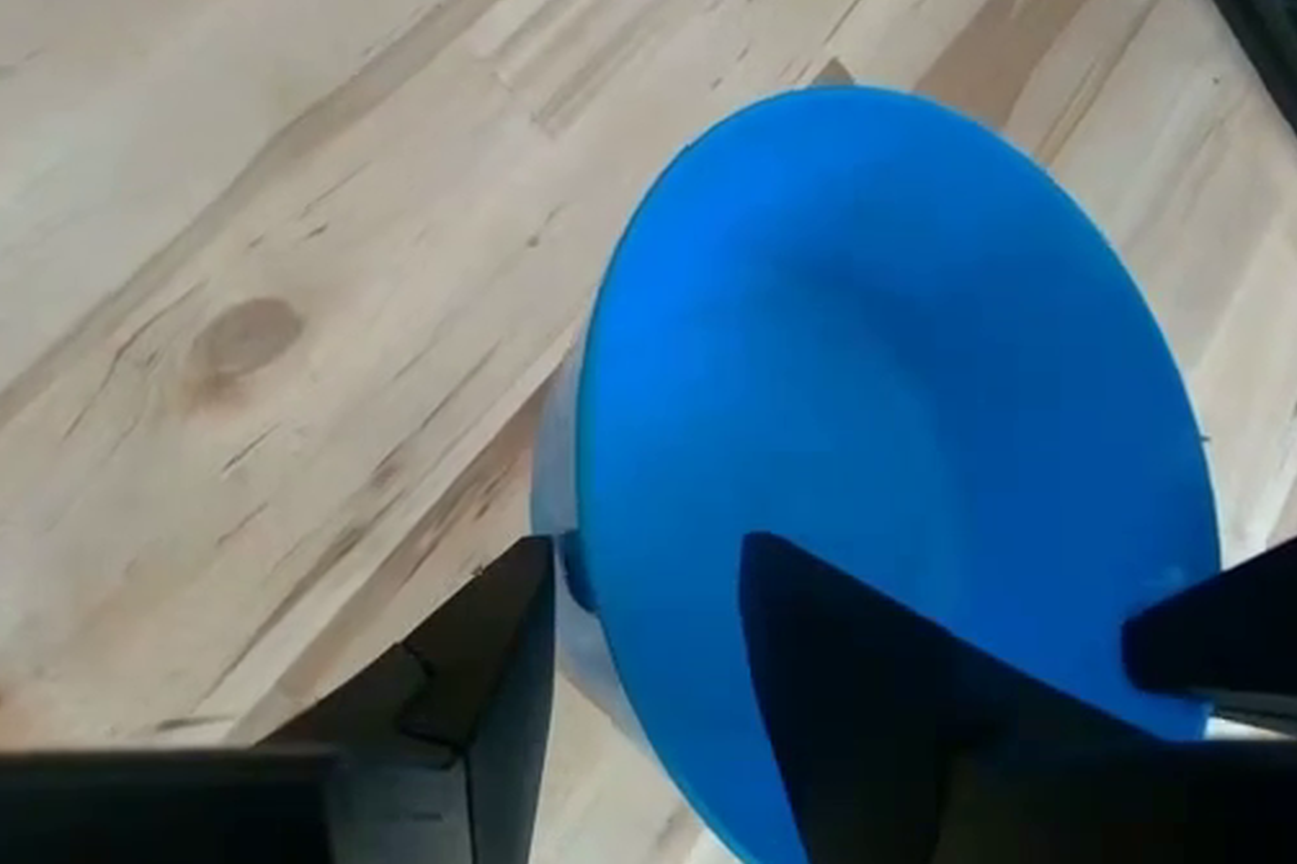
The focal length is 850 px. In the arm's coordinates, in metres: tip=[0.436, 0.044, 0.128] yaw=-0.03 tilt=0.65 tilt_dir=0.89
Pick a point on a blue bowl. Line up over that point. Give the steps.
Blue bowl: pixel (883, 385)
Where the gripper would land: (410, 564)
Offset right in the image ≈ 0.061 m
Offset up in the image ≈ 0.034 m
Image right, in the arm's axes = (cos(yaw), sin(yaw)) = (cos(-0.03), sin(-0.03)) = (1.000, -0.030)
Image up, in the arm's axes = (-sin(yaw), cos(yaw)) = (0.030, 1.000)
Move = offset right · image right + offset up · image up = 0.061 · (1.000, -0.030) + 0.034 · (0.030, 1.000) = (0.062, 0.032) m
New position = tip + move = (0.436, 0.044) + (0.062, 0.032) = (0.498, 0.076) m
Distance to move = √(0.062² + 0.032²) = 0.070 m
Lined up to begin with (within 0.02 m)? 0.070 ≥ 0.02, so no
